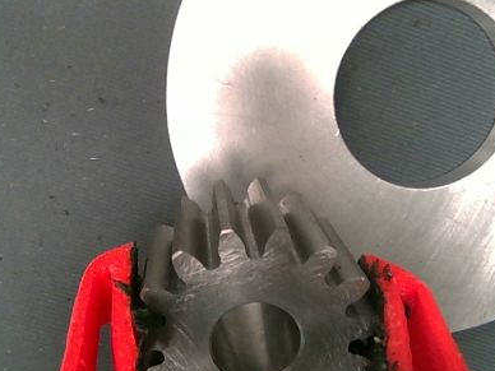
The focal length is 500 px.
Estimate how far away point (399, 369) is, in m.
0.070
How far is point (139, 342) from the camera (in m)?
0.075
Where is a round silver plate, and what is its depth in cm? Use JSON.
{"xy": [278, 78], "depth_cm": 13.1}
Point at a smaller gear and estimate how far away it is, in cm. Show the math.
Location: (251, 338)
Opposite edges: (165, 320), (365, 301)
Size in pixels = √((365 - 165)² + (320 - 301)²) = 201 px
True size ≈ 3.3 cm
Distance from the camera = focal length × true size / size in pixels = 500 × 3.3 / 201 = 8.2 cm
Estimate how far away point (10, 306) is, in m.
0.145
